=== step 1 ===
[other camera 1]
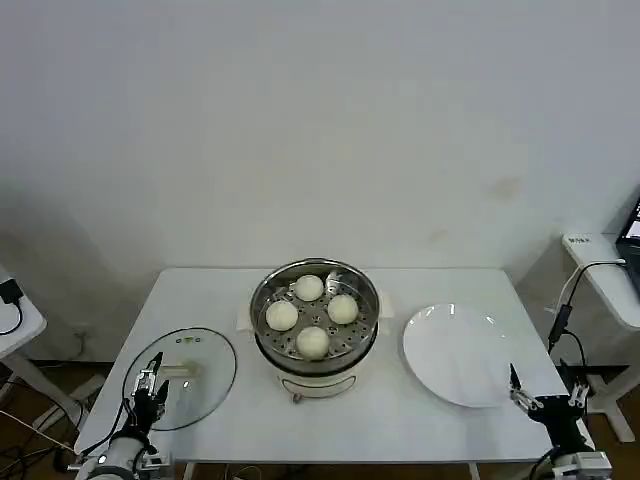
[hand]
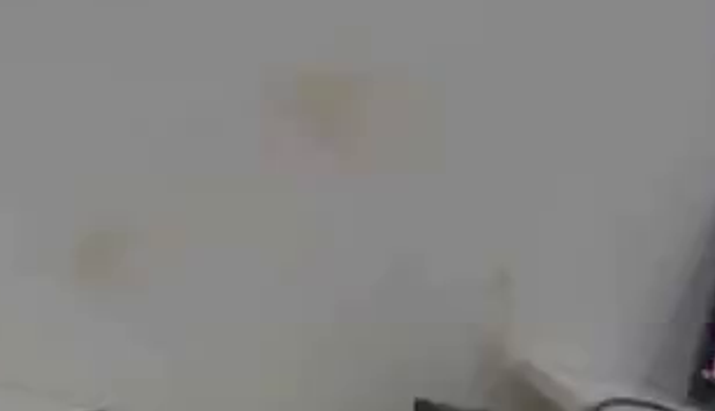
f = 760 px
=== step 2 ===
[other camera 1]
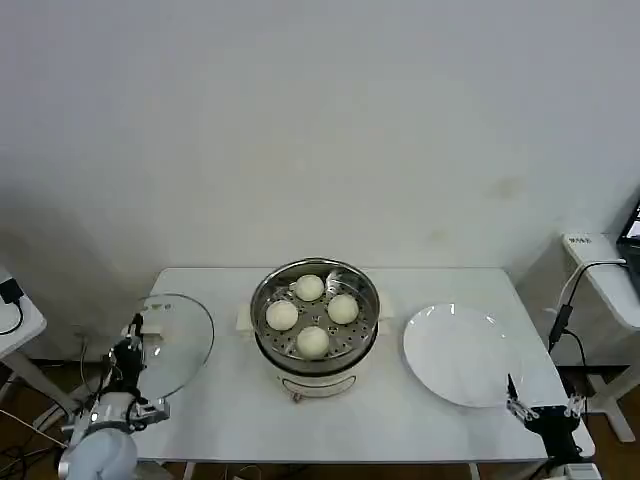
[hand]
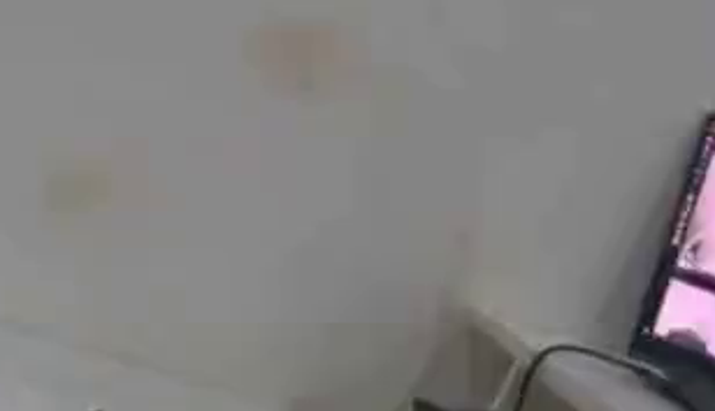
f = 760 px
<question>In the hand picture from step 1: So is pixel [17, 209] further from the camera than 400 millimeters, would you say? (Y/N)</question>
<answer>Y</answer>
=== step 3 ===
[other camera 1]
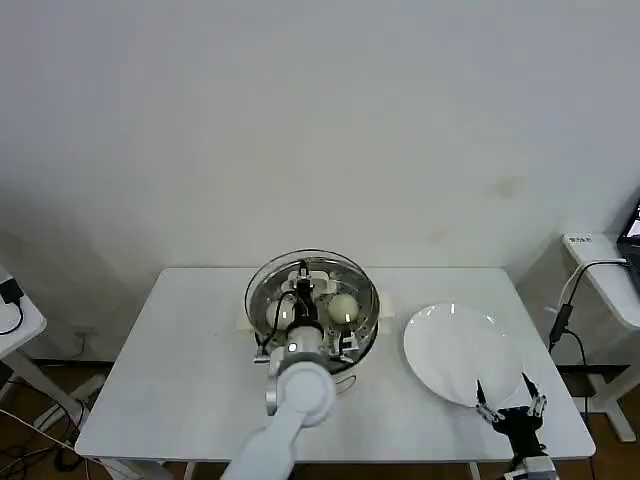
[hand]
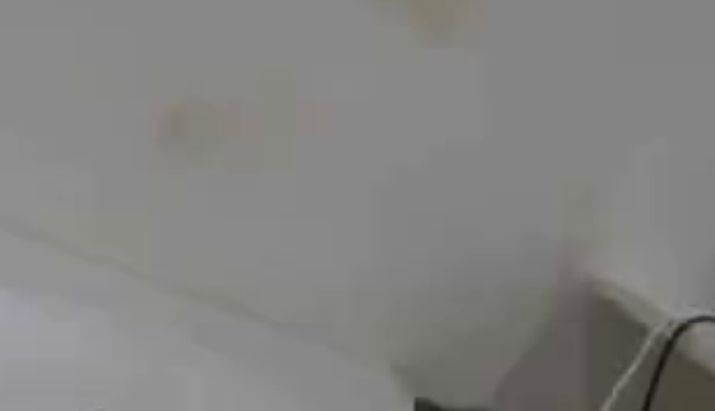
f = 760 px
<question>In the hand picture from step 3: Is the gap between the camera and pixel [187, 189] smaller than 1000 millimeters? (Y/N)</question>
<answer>Y</answer>
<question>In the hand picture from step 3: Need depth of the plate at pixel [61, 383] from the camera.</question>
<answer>The plate at pixel [61, 383] appears at a camera distance of 409 millimeters.</answer>
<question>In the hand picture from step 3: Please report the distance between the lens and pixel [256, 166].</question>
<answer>The camera sees pixel [256, 166] at a depth of 662 millimeters.</answer>
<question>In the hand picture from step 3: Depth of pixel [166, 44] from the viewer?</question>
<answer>Judging by eye, pixel [166, 44] is 624 millimeters from the camera.</answer>
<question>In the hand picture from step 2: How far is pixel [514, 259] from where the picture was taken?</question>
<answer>Relative to the camera, pixel [514, 259] sits at a depth of 772 millimeters.</answer>
